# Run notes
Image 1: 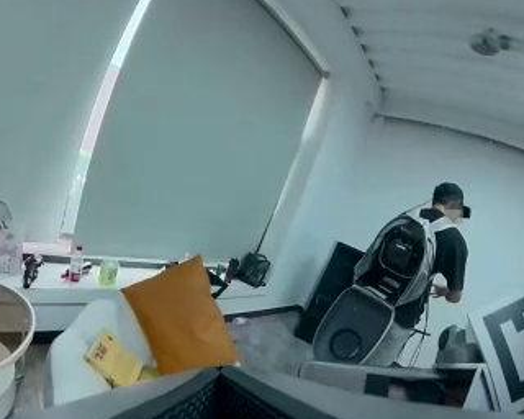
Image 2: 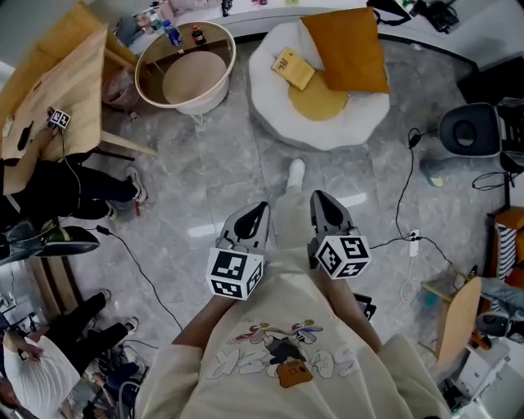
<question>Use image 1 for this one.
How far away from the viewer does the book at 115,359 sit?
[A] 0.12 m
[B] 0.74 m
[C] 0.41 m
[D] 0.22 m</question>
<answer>B</answer>
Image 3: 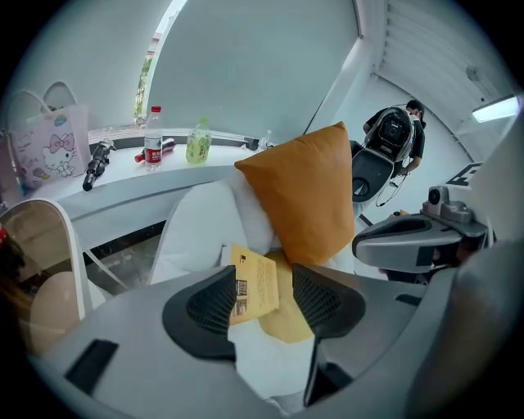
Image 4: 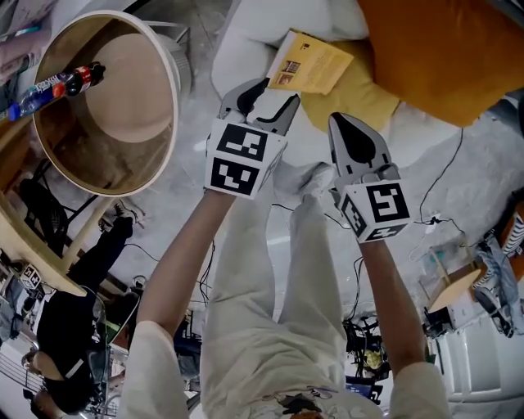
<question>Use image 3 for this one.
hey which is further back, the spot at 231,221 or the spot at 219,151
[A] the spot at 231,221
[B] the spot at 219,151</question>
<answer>B</answer>
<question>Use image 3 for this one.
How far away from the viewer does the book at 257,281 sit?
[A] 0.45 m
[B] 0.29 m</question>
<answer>B</answer>
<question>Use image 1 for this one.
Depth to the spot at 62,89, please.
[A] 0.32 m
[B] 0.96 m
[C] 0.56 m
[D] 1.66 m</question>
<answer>B</answer>
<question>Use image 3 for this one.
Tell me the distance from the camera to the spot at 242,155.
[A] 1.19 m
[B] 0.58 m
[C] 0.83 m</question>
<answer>C</answer>
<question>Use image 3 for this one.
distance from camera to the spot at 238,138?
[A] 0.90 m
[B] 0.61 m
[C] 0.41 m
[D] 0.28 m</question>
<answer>A</answer>
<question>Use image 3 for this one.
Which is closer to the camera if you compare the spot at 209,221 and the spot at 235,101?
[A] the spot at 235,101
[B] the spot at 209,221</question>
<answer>B</answer>
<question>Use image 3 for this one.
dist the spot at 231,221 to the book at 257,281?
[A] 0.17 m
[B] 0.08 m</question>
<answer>A</answer>
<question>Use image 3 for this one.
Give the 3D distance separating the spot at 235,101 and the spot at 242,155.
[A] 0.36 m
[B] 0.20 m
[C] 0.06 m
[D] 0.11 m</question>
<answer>A</answer>
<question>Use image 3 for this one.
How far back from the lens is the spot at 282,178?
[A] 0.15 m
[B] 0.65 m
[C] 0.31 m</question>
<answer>C</answer>
